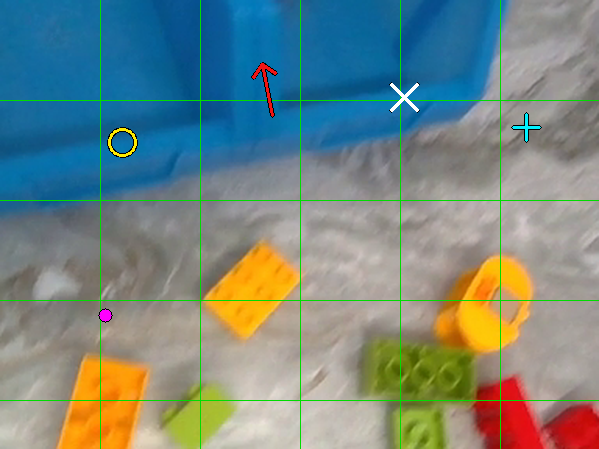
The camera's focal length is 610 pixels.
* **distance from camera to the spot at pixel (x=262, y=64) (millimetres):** 301
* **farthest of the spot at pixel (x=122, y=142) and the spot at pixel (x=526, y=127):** spot at pixel (x=526, y=127)
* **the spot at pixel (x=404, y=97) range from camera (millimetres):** 362
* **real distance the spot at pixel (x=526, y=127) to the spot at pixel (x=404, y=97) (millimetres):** 144
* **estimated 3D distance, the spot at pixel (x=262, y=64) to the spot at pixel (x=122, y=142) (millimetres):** 78
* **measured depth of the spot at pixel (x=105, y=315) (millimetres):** 330
